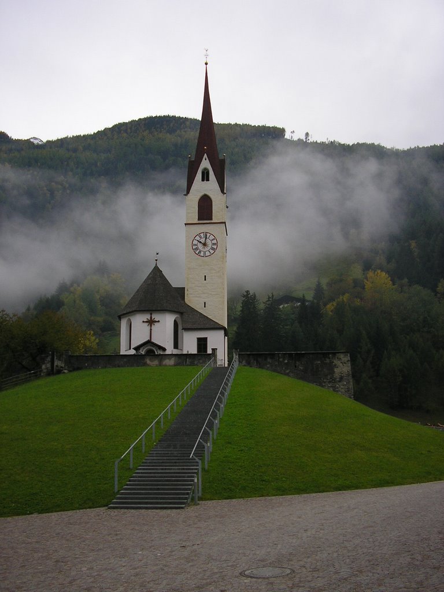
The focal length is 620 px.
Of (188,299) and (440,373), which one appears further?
(440,373)

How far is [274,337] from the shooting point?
74.9 meters

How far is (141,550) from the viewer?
10797mm

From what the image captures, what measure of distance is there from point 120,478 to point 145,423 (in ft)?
18.6

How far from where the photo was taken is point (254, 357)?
4038 cm

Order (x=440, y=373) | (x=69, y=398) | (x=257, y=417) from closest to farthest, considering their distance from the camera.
1. (x=257, y=417)
2. (x=69, y=398)
3. (x=440, y=373)

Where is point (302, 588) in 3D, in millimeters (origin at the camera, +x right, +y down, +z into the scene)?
(1012, 3693, 7840)

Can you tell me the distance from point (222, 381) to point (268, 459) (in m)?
11.5

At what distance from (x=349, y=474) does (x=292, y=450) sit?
2479mm

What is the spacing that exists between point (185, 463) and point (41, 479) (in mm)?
4169

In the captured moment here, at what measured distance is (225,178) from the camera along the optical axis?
5178 cm

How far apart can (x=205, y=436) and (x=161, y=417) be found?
2.96 m

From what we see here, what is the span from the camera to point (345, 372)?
129ft

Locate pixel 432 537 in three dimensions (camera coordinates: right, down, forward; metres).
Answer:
(3.29, 3.78, 9.73)

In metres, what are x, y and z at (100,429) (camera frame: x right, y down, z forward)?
(-4.47, 4.90, 22.81)

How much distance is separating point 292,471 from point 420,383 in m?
48.5

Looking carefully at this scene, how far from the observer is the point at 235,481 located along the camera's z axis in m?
17.5

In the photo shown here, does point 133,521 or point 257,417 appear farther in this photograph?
point 257,417

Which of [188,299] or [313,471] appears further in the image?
[188,299]

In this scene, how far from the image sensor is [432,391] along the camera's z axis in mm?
65688

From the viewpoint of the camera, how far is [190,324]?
44.8 metres

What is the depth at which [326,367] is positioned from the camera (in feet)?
129

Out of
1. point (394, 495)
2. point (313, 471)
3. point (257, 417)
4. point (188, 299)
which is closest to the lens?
point (394, 495)
